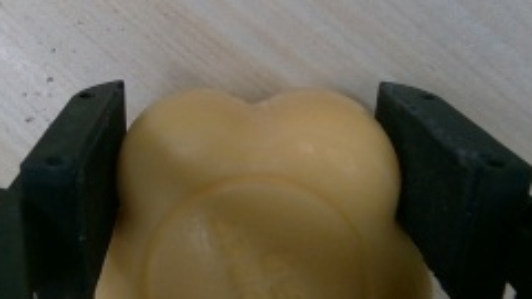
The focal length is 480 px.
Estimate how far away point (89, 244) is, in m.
0.072
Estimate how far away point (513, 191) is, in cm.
6.6
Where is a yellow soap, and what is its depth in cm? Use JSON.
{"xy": [260, 211], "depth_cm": 7.4}
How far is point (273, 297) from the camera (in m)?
0.074
